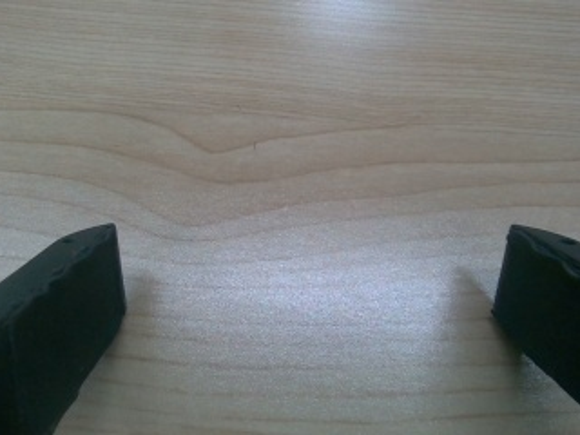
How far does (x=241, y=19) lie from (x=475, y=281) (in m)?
0.133

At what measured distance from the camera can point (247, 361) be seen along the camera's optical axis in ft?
0.355

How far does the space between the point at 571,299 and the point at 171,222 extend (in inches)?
4.05

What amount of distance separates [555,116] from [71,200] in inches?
6.83

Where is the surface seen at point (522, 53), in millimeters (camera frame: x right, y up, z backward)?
(94, 66, -161)

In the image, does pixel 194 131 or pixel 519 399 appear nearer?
pixel 519 399

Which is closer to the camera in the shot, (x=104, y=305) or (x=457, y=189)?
(x=104, y=305)

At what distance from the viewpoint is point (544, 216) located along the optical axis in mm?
132

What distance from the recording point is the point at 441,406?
107 mm

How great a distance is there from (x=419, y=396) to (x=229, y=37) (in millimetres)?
143

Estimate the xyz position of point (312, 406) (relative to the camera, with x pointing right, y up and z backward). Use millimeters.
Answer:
(6, -50, -105)

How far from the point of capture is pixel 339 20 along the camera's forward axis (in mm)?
163

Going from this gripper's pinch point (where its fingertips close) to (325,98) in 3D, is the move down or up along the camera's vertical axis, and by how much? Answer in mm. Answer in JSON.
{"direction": "up", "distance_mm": 50}

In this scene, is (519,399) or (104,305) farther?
(519,399)

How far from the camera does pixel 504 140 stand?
14.3cm

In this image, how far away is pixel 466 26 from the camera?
0.166m

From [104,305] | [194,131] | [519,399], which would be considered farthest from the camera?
[194,131]

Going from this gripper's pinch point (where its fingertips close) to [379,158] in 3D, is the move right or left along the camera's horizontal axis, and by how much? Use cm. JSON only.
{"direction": "right", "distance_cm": 2.6}

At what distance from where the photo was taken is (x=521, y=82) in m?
0.155

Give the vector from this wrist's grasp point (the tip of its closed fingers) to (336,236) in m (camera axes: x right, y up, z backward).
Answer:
(0.010, 0.000, -0.012)

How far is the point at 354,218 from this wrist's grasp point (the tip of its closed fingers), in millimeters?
23

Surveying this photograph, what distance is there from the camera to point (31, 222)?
120 mm

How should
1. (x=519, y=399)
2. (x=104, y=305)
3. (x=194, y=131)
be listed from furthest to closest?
(x=194, y=131), (x=519, y=399), (x=104, y=305)

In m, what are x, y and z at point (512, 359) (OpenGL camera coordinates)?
(0.062, -0.040, -0.111)

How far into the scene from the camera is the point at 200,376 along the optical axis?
106 mm

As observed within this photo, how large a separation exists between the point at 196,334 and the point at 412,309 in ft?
0.206

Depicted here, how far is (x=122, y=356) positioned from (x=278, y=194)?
66mm
